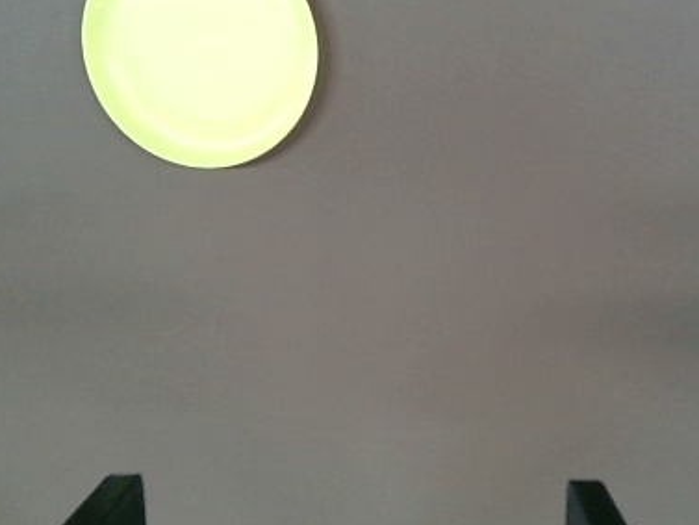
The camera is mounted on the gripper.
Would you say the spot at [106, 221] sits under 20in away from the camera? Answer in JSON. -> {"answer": false}
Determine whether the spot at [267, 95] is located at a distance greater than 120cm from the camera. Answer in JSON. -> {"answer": false}
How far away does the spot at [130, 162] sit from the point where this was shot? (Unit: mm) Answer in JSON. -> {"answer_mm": 612}
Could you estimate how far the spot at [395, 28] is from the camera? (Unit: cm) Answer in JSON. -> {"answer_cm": 54.8}
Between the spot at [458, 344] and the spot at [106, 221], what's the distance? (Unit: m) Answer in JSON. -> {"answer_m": 0.320}
